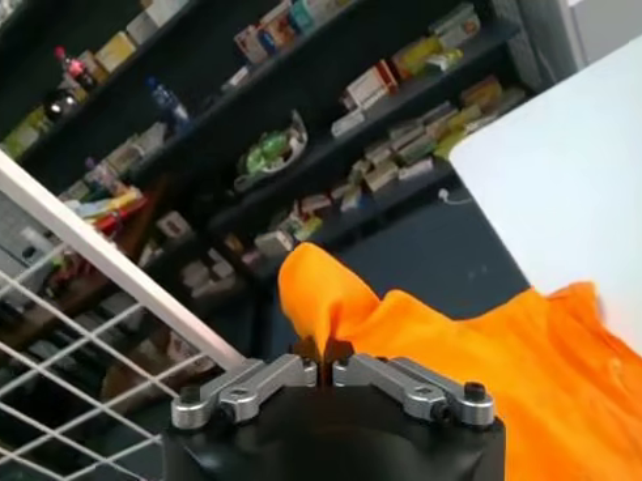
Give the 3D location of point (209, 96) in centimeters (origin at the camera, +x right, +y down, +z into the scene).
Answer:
(-44.8, -57.8, 171.1)

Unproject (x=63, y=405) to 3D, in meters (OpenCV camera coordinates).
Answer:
(-1.338, 0.858, 2.131)

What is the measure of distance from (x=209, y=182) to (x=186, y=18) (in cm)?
65.7

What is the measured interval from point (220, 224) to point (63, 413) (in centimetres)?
134.5

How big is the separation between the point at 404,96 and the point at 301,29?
1.446ft

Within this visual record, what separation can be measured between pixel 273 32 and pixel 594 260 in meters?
1.474

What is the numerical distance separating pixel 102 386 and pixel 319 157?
1645 mm

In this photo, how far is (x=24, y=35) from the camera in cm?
154.7

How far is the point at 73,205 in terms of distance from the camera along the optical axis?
150.6 cm

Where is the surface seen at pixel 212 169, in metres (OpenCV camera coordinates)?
(-0.491, -0.320, 1.920)

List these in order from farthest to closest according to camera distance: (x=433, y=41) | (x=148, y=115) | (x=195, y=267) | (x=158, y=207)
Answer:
(x=195, y=267) > (x=148, y=115) > (x=433, y=41) > (x=158, y=207)

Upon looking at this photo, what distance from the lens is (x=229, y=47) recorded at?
1.643 m

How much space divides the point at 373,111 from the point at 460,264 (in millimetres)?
648

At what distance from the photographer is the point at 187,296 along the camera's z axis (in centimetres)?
226.0

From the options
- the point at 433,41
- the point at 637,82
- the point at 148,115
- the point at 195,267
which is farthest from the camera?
the point at 195,267

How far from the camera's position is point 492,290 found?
4.747 feet

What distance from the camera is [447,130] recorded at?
70.27 inches

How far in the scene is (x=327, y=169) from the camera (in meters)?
1.994

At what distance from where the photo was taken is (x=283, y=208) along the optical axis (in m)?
2.096

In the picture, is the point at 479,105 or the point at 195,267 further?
the point at 195,267

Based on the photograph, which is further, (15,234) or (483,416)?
(15,234)

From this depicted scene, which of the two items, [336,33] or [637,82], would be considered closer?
[637,82]

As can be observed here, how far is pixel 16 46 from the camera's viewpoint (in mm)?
1556
